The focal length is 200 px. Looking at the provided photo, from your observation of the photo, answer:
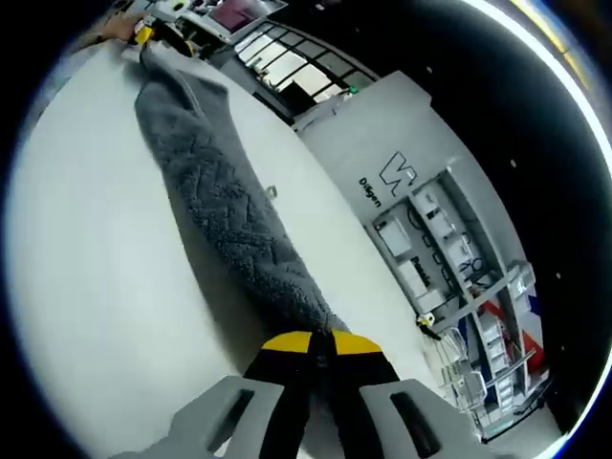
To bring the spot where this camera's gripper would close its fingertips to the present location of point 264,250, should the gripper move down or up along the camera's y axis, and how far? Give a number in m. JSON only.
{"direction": "up", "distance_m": 0.048}

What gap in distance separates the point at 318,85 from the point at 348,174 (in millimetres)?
2467

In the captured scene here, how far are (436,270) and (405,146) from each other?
1.775 metres

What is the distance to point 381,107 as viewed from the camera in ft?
7.980

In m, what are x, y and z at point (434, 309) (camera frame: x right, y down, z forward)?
(1.521, 0.917, 2.229)

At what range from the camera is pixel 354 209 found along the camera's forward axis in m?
2.813

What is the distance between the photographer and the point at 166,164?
0.149 metres

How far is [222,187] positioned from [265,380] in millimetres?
140

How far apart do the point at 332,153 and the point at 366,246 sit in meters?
2.321

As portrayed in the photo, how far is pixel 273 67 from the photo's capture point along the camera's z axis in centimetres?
371.6

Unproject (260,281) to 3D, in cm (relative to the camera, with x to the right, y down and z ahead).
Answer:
(-3.9, 2.9, 13.1)

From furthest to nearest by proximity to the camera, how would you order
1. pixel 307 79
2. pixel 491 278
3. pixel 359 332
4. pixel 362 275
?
pixel 307 79 > pixel 491 278 > pixel 362 275 > pixel 359 332

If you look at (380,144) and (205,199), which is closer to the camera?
(205,199)

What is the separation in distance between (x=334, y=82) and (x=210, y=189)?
4505 mm

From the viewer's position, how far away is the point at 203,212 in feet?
0.491

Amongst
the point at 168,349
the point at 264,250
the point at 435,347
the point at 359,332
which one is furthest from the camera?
the point at 435,347

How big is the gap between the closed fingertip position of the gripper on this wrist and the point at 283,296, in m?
0.038

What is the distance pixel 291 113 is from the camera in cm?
250.9

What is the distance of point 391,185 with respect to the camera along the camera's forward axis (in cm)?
260.1

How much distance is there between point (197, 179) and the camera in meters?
0.155

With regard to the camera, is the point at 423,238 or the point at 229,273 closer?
the point at 229,273

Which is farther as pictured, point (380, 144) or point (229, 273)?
point (380, 144)

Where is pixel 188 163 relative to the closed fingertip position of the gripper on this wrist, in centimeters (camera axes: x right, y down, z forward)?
(-13.6, -12.9, 2.9)

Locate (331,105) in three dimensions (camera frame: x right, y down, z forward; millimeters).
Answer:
(184, -1886, 2411)

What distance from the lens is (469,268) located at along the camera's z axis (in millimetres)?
2261

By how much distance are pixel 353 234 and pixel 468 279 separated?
259.9cm

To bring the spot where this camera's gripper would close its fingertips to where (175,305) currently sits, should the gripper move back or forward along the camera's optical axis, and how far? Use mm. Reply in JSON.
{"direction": "back", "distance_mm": 26}
